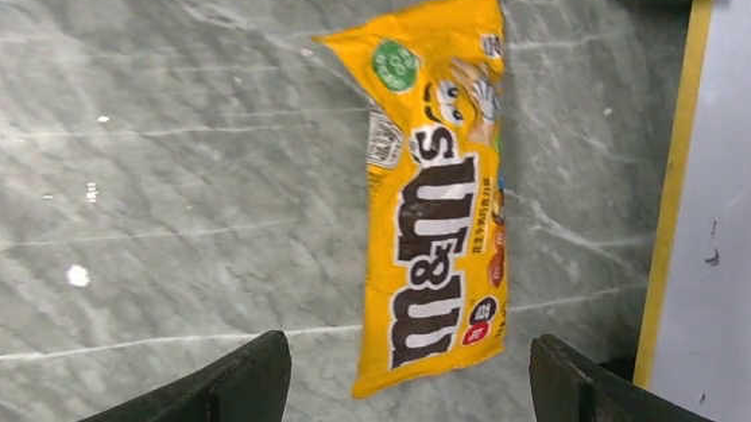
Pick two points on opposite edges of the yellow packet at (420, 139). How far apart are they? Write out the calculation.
Actual size: about 12.1 cm
Edges: (407, 9), (444, 371)
Size in the image = sqrt((444 - 407)^2 + (371 - 9)^2) = 364 px
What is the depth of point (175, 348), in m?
0.195
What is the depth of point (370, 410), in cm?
21.5
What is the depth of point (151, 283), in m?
0.187
